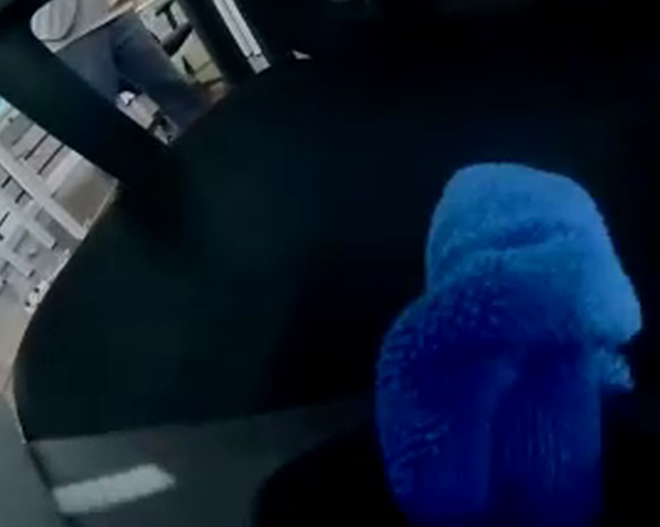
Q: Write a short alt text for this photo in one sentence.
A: A bunched, fuzzy blue cloth stands out against a very dark area, with a brighter room visible at the upper left.
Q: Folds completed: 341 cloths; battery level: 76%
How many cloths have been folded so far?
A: So far, 341 cloths have been folded.
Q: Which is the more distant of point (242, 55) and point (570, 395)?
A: Point (242, 55) is farther.
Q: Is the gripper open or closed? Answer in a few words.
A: Can't tell from this view
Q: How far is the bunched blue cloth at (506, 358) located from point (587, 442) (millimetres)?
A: About 24 millimetres.
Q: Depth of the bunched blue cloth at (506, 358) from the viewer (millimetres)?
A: Its depth is about 63 millimetres.
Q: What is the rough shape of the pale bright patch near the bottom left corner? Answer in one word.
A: Rectangular
